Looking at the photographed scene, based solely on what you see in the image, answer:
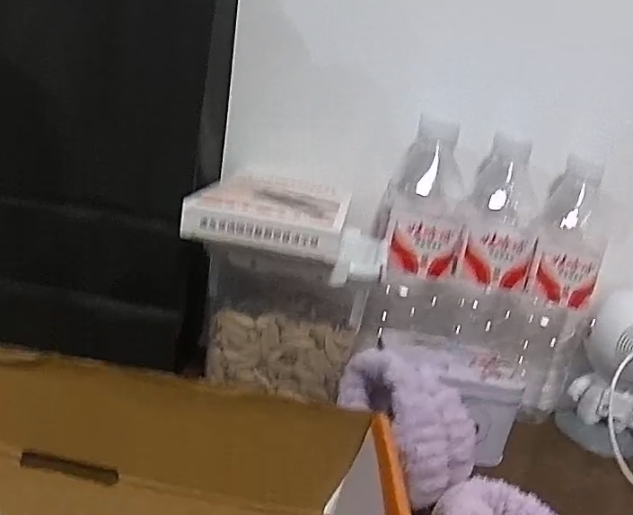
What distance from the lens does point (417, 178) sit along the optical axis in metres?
0.519

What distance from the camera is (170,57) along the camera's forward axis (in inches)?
16.24

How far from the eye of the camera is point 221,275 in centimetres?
43.5

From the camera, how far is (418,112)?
53.3cm

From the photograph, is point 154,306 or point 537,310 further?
point 537,310

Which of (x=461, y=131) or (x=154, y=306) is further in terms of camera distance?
(x=461, y=131)

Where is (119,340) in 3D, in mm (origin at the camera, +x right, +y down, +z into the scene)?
(-138, 57, 453)

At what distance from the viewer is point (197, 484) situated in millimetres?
343

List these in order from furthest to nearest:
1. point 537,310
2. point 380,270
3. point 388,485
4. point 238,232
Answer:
point 537,310
point 380,270
point 238,232
point 388,485

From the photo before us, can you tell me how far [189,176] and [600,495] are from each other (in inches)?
14.48

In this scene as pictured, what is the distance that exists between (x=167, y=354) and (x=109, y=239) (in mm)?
90

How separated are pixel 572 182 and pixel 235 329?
296 millimetres

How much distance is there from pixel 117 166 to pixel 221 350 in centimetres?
14.3

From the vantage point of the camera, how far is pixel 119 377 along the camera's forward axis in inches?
12.89

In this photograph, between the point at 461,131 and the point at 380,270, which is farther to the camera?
the point at 461,131

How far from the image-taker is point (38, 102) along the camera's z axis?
43.0 cm

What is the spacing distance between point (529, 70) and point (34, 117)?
385 mm

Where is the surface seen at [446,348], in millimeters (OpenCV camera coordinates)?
(98, 65, 489)

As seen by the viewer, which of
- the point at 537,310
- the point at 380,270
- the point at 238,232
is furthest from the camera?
the point at 537,310

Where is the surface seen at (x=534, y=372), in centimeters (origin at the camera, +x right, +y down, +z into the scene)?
(18.4, 8.8, 53.1)

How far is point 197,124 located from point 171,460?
0.210 m

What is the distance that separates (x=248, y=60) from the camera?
1.725 ft

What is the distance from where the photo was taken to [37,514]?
0.975 feet
